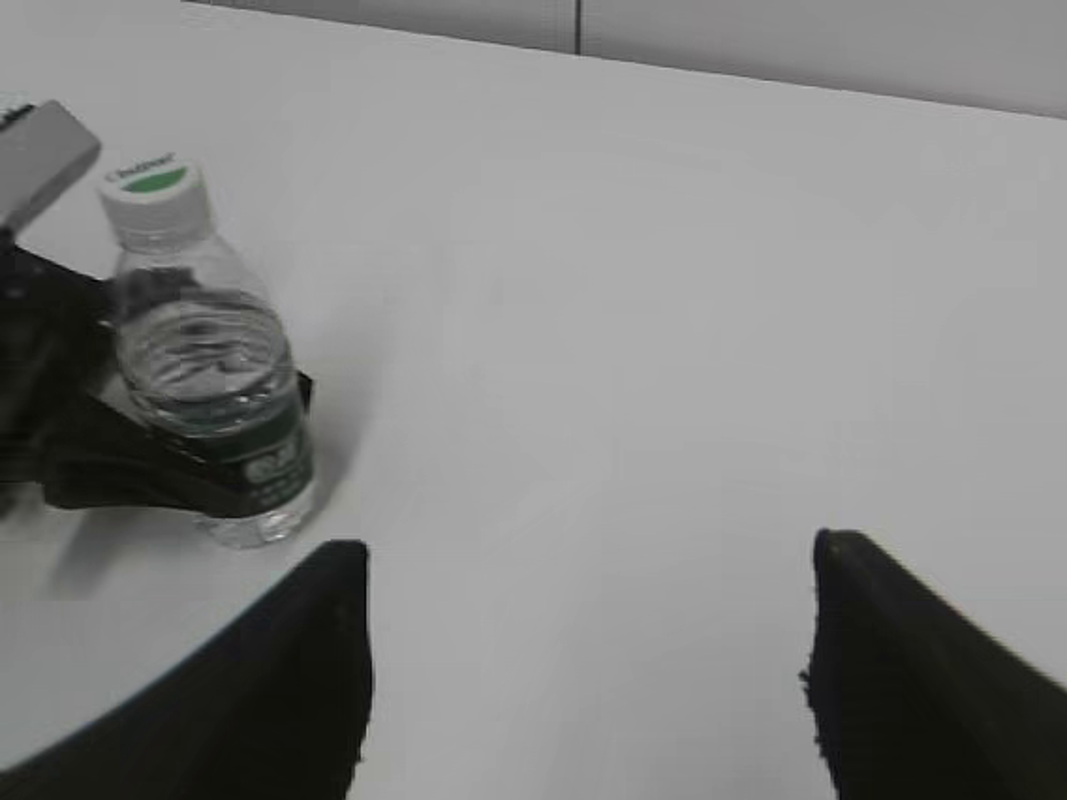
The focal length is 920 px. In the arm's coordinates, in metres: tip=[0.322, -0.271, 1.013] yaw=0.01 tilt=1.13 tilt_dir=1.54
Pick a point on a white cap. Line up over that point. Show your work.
White cap: at (156, 198)
Spot straight below the gripper: below the image
Gap right in the image ~ -0.136 m
Gap up in the image ~ 0.202 m
Image right, in the arm's axes = (cos(yaw), sin(yaw)) = (cos(0.01), sin(0.01)) = (1.000, 0.010)
Image up, in the arm's axes = (-sin(yaw), cos(yaw)) = (-0.010, 1.000)
Move = gap right * image right + gap up * image up = -0.136 * (1.000, 0.010) + 0.202 * (-0.010, 1.000) = (-0.138, 0.201) m
New position = tip + move = (0.322, -0.271) + (-0.138, 0.201) = (0.184, -0.070) m
Distance to move = sqrt((-0.138)**2 + 0.201**2) = 0.244 m
Lined up to begin with (within 0.02 m)? 0.244 >= 0.02, so no
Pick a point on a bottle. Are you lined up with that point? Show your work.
Bottle: at (201, 342)
Spot straight below the gripper: below the image
Gap right in the image ~ -0.131 m
Gap up in the image ~ 0.190 m
Image right, in the arm's axes = (cos(yaw), sin(yaw)) = (cos(0.01), sin(0.01)) = (1.000, 0.010)
Image up, in the arm's axes = (-sin(yaw), cos(yaw)) = (-0.010, 1.000)
Move = gap right * image right + gap up * image up = -0.131 * (1.000, 0.010) + 0.190 * (-0.010, 1.000) = (-0.133, 0.189) m
New position = tip + move = (0.322, -0.271) + (-0.133, 0.189) = (0.189, -0.082) m
Distance to move = sqrt((-0.133)**2 + 0.189**2) = 0.231 m
Lined up (within 0.02 m)? 0.231 >= 0.02, so no
